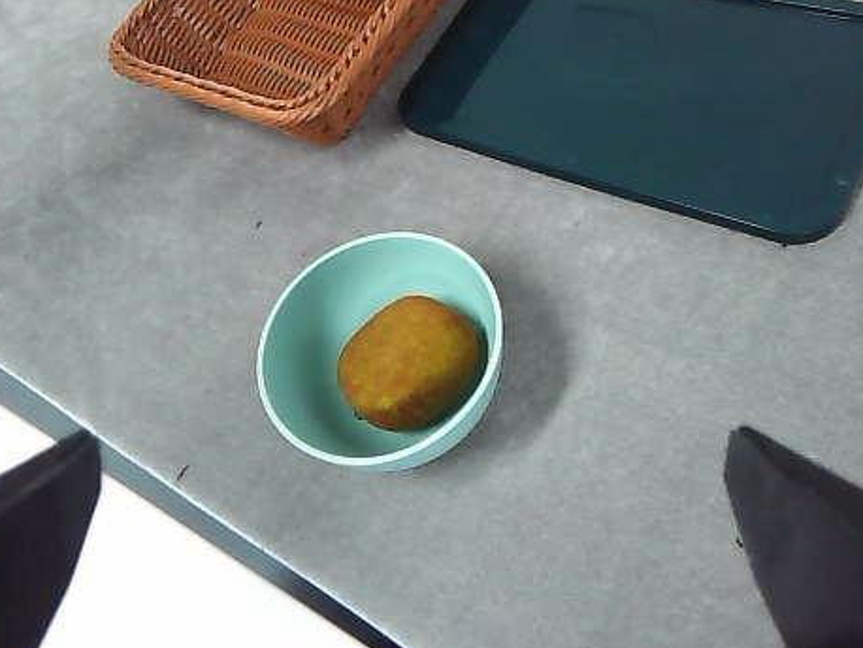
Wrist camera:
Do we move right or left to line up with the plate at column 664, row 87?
right
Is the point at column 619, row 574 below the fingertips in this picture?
yes
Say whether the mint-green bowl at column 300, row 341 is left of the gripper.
yes
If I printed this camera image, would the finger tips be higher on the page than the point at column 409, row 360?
no
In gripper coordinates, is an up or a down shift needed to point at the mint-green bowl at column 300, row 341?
down
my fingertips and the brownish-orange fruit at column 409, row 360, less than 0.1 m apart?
no
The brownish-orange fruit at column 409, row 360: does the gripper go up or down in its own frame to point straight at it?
down
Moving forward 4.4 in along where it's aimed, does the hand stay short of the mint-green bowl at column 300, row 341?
yes
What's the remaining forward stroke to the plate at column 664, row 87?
0.388 m
